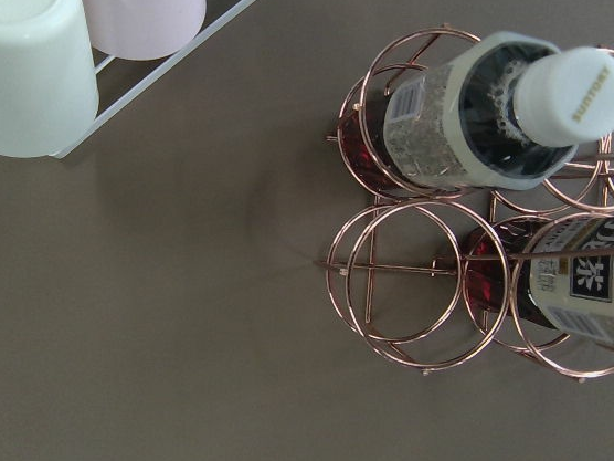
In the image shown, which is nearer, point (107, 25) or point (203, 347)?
point (107, 25)

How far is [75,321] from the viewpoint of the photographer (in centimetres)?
34.9

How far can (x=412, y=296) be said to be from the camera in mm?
381

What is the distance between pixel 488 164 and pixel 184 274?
0.219 metres

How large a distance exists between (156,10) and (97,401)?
0.259 metres

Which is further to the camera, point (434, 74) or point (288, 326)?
point (288, 326)

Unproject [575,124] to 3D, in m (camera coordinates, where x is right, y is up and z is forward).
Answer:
(0.105, 0.042, 0.202)

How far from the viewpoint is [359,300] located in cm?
37.6

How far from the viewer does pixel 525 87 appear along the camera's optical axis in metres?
0.209

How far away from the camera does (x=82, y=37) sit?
225 mm

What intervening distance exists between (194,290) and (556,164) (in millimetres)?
240

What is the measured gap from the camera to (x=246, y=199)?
1.196 ft

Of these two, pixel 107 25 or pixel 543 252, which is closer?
pixel 107 25

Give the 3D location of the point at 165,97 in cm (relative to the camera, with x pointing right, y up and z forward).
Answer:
(-10.0, 9.3, 35.7)

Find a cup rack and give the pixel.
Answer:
(182, 54)

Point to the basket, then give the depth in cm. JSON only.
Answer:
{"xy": [406, 273], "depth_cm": 38.0}

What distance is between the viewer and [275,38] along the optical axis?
36.7 cm

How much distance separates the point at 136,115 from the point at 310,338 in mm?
200

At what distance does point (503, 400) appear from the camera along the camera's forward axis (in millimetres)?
390
